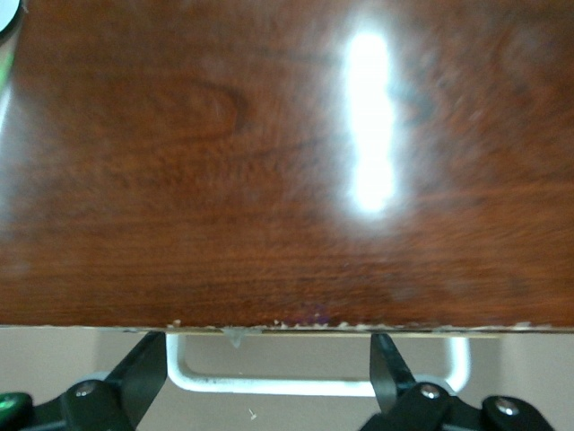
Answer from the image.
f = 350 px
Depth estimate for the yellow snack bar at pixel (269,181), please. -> Not visible
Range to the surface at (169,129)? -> Around 17.3cm
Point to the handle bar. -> (314,384)
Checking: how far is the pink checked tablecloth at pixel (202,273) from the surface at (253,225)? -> No pink checked tablecloth in this image
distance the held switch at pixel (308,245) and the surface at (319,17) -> Not in view
